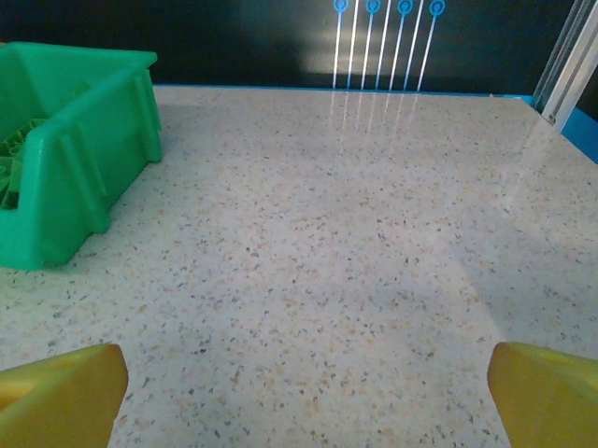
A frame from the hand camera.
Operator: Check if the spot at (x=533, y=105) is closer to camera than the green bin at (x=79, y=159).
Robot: No
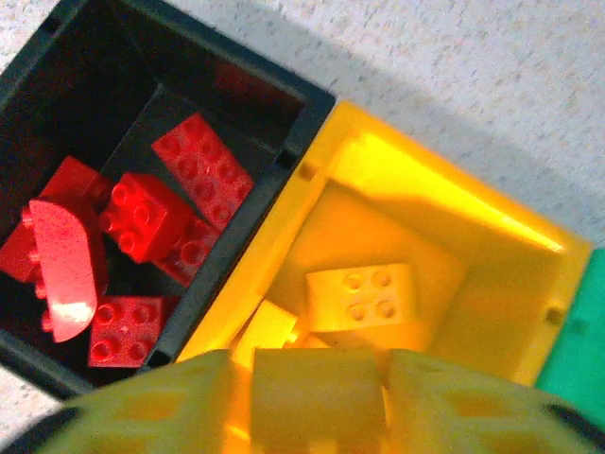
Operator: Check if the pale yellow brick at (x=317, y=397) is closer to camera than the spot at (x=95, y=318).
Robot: Yes
